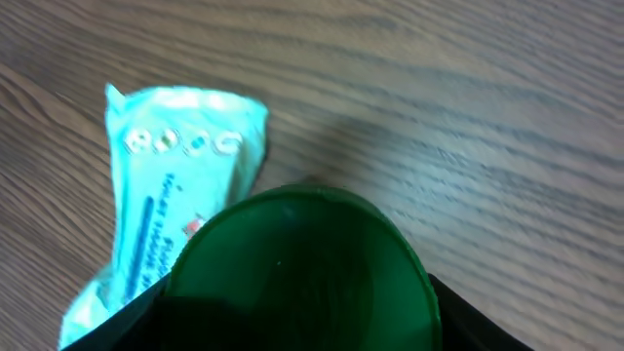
Prompt: If you measured straight from the spot at <354, 43> to the spot at <409, 325> with a ruler, what would you get? Reply in plain English.
Response: My estimate is 5.4in.

Prompt: Need depth of the spot at <462, 84> from the camera. Reply in plain English.
Response: It's about 6.0in away.

Prompt: What's the extra depth of the spot at <50, 210> beyond the spot at <223, 128>? Reply in plain English.
Response: 1.3in farther.

Prompt: Of the spot at <63, 266> and the spot at <409, 325>, which lies nearer to the camera? Reply in plain English.
Response: That's the spot at <409, 325>.

Prompt: What's the distance from my viewpoint to the spot at <164, 30>? Reply in plain English.
Response: 6.9in or so.

Prompt: Checking: how far is the spot at <50, 210> from the spot at <164, 30>? Reply in plain English.
Response: Looks like 4.7in.

